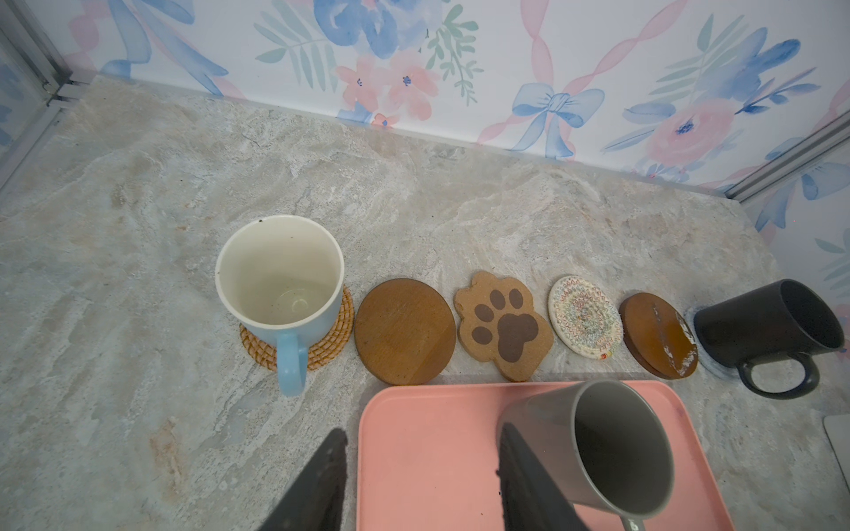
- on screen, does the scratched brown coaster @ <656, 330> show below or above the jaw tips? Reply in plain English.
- The scratched brown coaster @ <656, 330> appears above the jaw tips in the picture.
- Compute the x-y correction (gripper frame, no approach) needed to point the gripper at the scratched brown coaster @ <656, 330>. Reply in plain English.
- In the gripper's own frame, pointing the fingers straight at the scratched brown coaster @ <656, 330> calls for a shift of 322mm right and 154mm down.
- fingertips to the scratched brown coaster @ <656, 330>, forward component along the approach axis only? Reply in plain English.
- The along-axis distance from the fingertips to the scratched brown coaster @ <656, 330> works out to 257mm.
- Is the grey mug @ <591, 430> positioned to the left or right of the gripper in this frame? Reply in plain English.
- Compared with the jaws, the grey mug @ <591, 430> is off to the right.
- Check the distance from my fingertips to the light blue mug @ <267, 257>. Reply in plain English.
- The gap between the jaw tips and the light blue mug @ <267, 257> is about 204mm.
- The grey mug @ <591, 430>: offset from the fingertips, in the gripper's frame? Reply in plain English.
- The TCP reaches the grey mug @ <591, 430> after a tool-frame translation of 156mm right, 148mm down and 115mm forward.
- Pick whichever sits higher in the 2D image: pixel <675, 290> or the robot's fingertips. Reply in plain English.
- In the 2D image, pixel <675, 290> appears higher than the robot's fingertips.
